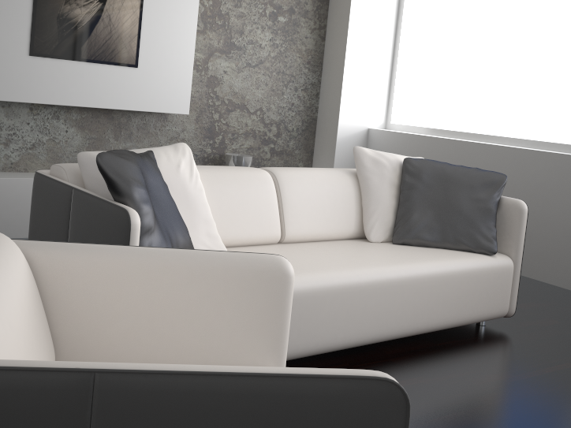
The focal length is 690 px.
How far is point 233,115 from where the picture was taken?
554cm

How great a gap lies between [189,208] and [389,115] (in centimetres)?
364

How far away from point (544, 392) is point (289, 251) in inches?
45.9

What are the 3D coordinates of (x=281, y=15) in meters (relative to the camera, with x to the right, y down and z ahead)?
(-0.03, -1.65, 5.64)

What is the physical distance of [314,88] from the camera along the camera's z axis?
5.99m

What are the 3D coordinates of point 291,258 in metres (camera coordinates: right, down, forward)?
(0.02, 0.19, 2.99)

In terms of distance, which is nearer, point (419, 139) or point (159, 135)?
point (159, 135)

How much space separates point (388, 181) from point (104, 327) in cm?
229

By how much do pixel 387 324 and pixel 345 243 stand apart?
0.59 metres

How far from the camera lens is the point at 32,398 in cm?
94

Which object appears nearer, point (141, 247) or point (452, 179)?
point (141, 247)

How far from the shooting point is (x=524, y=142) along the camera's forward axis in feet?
16.8

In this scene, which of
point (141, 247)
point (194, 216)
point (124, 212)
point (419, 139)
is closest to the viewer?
point (141, 247)

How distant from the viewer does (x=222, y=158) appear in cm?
556

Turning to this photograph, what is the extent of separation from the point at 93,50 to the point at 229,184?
1.89 m

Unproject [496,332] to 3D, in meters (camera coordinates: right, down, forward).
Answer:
(1.04, 0.58, 3.59)

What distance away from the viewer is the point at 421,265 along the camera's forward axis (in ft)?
10.3

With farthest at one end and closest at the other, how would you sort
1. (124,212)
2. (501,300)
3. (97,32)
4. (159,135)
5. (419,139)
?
(419,139) > (159,135) > (97,32) > (501,300) > (124,212)

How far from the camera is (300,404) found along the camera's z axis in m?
1.03

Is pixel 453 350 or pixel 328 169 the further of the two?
pixel 328 169

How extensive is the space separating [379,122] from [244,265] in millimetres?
4629

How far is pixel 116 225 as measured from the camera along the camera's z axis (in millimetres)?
2209

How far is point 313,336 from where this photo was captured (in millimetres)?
2750
